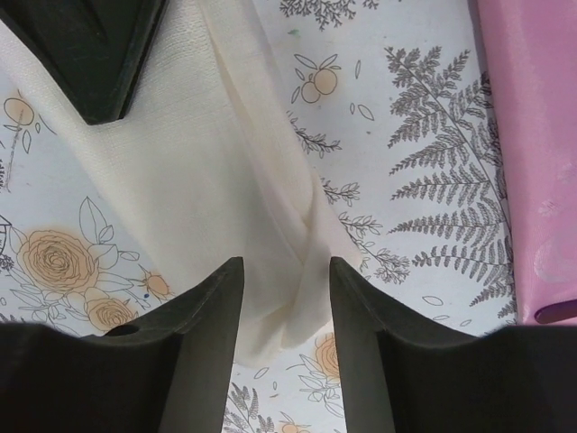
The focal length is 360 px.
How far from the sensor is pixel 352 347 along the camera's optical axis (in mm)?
93

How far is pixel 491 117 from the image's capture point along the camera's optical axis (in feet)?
0.502

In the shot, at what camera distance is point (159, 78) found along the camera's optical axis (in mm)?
137

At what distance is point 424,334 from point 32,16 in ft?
0.470

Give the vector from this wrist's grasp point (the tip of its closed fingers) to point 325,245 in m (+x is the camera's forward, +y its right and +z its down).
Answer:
(0.016, 0.018, -0.007)

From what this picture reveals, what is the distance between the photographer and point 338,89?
0.149 m

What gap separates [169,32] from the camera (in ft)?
0.423

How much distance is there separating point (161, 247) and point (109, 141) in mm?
55

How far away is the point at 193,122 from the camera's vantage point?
144mm

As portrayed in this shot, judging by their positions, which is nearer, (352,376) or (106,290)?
(352,376)

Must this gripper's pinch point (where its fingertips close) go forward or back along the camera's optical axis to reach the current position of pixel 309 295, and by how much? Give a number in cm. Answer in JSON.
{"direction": "forward", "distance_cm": 1.9}

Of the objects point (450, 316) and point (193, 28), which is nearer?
point (193, 28)

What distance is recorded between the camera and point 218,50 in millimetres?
134

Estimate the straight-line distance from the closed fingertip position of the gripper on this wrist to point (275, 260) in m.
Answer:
0.017

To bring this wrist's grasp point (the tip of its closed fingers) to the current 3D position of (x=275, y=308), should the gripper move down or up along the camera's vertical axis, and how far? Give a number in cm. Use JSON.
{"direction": "down", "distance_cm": 2.4}

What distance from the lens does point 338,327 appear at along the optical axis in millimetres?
119

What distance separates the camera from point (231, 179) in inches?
6.06

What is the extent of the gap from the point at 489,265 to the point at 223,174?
0.471 ft

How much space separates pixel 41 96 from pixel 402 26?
0.145 m

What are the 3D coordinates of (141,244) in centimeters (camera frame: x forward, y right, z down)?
(17.5, -7.3, 1.2)

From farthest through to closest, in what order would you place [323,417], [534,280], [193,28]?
[323,417] > [534,280] > [193,28]

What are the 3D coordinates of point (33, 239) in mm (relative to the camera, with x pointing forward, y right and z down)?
(181, -132, 10)

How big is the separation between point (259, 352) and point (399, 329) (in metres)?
0.128

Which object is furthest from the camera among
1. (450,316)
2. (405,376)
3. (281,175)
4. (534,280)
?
(450,316)

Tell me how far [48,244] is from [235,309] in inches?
4.81

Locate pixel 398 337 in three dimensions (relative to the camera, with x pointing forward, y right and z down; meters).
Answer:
(0.065, 0.020, 0.022)
